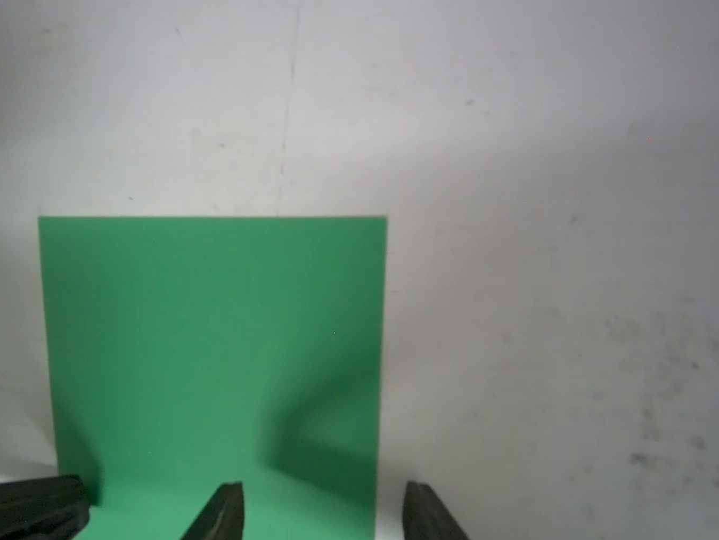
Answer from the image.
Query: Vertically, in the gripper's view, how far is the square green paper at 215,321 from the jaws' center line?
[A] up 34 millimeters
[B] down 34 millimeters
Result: [A]
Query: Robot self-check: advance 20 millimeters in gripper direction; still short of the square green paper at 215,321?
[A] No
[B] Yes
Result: [B]
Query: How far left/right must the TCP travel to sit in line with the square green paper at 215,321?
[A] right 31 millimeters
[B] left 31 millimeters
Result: [B]
